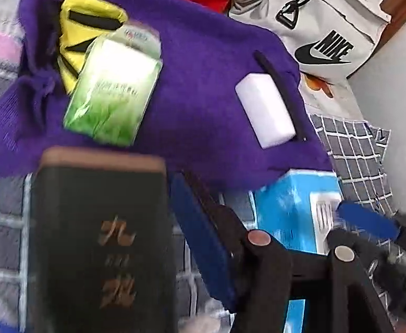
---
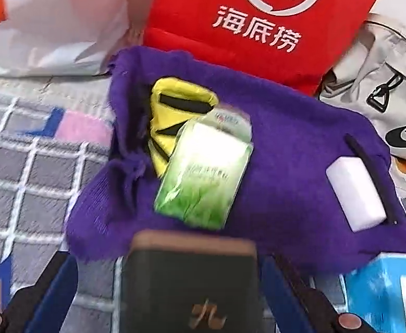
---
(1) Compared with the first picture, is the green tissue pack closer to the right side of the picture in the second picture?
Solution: yes
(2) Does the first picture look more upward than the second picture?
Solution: no
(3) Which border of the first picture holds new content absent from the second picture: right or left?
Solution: right
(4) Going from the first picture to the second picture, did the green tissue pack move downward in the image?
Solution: yes
